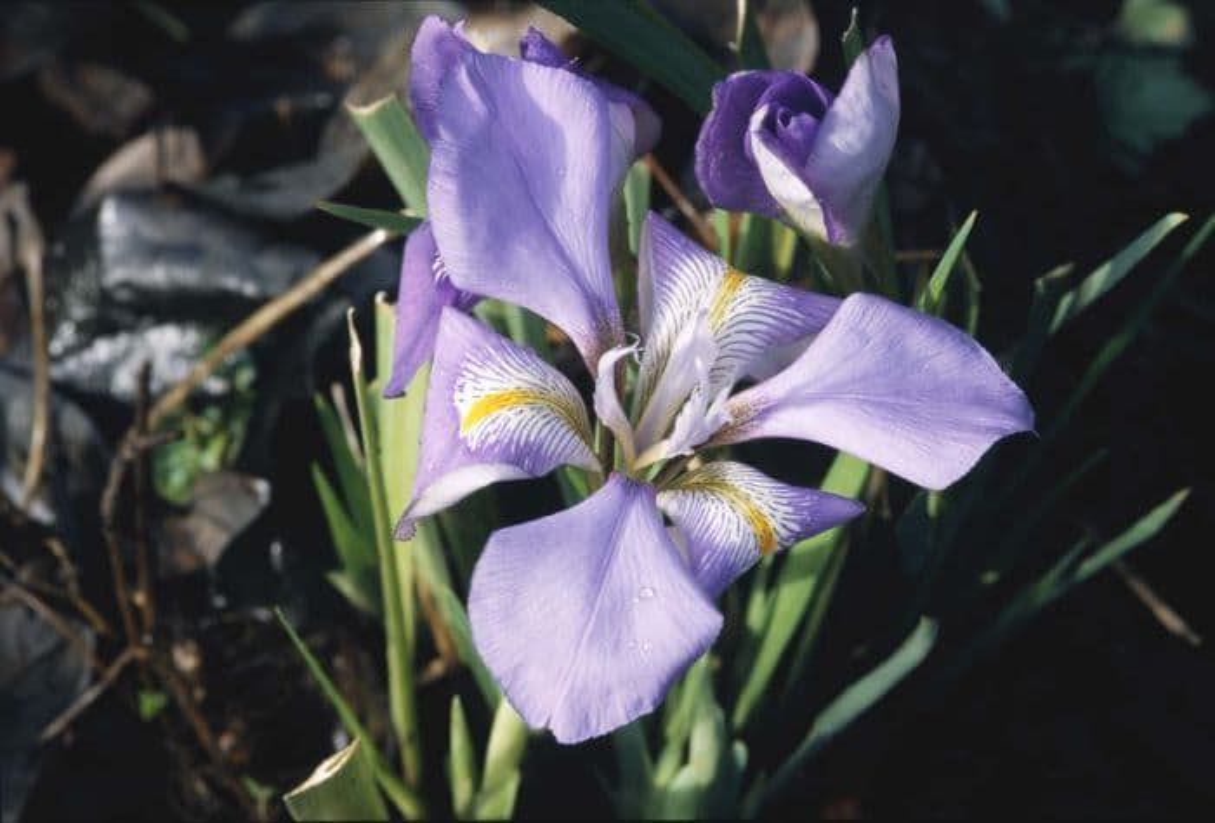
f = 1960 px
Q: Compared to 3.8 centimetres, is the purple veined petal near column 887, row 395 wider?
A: nope
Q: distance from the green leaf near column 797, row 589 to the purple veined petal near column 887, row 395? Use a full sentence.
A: The 3D distance between the green leaf near column 797, row 589 and the purple veined petal near column 887, row 395 comes to 4.6 centimetres.
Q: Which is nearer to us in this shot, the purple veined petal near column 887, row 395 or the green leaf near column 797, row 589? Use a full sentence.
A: Of the purple veined petal near column 887, row 395 and the green leaf near column 797, row 589, the one in front from the camera's view is the purple veined petal.
